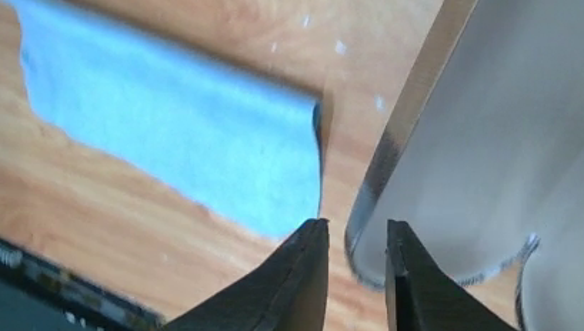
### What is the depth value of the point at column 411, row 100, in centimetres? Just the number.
14.1

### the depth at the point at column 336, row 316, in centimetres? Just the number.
24.8

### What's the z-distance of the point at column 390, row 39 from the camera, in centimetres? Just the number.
18.4

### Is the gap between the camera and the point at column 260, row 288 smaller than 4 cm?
No.

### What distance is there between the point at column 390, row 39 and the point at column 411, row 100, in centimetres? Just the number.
4.9

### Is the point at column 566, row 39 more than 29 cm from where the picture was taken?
No.

